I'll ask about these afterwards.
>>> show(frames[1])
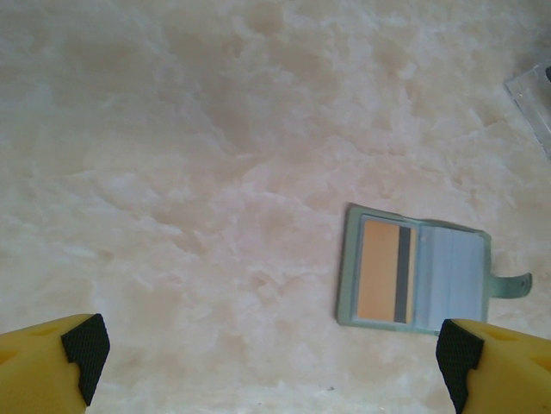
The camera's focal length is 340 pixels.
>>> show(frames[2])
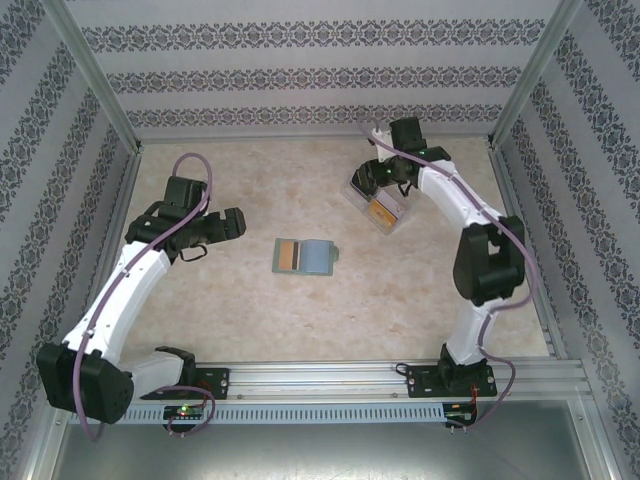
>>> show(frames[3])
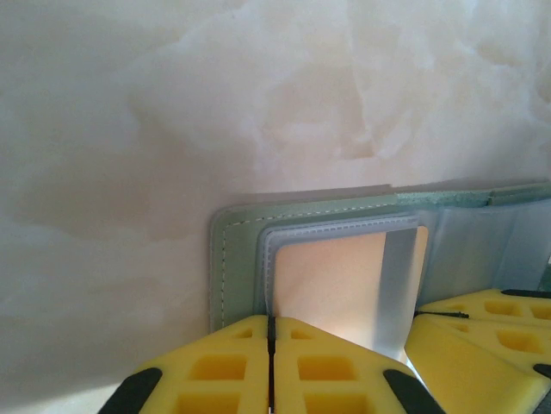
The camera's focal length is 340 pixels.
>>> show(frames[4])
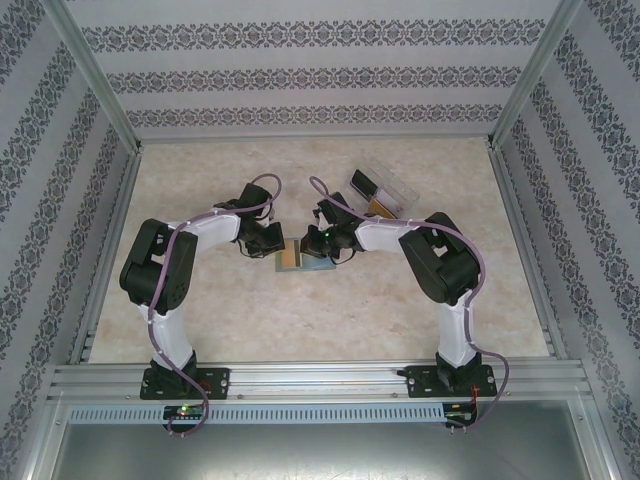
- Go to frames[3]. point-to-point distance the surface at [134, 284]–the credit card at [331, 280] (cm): 5
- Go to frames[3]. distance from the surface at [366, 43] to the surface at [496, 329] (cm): 9
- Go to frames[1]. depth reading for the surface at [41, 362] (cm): 7
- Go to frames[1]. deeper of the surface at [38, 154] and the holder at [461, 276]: holder at [461, 276]
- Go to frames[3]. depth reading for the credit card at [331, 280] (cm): 10
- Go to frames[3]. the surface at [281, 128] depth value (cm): 8
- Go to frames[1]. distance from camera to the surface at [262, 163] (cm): 30
